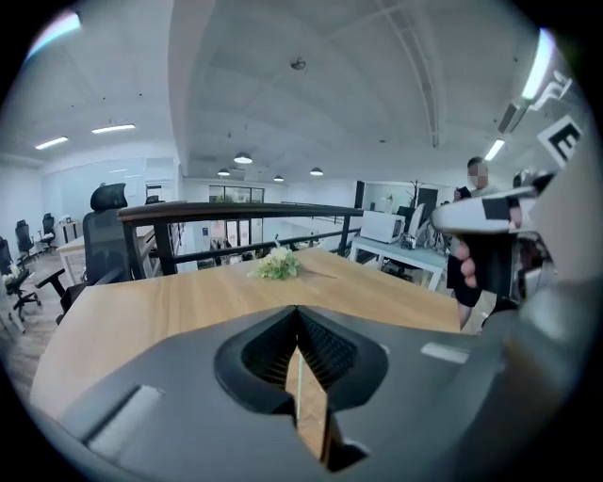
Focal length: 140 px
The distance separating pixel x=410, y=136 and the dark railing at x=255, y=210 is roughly 5.869 meters.
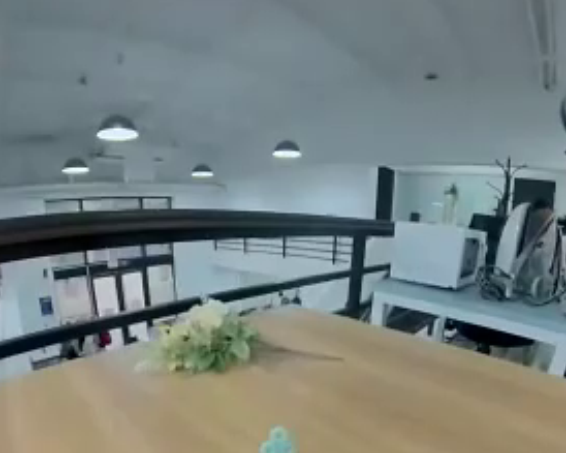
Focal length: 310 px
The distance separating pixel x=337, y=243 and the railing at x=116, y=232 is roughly 6.441 meters.
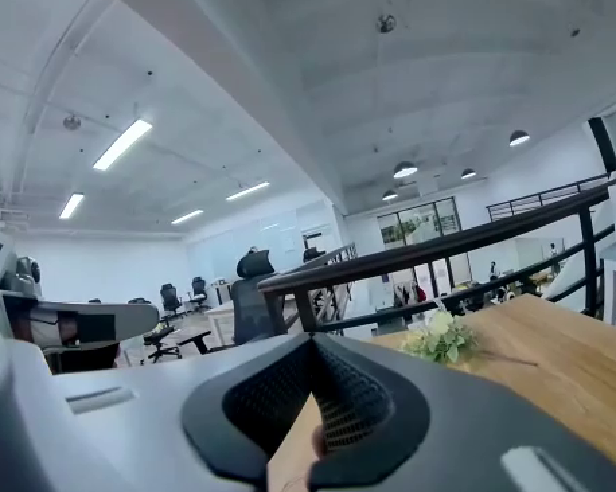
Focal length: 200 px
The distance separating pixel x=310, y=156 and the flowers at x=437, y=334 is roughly 2.339 meters.
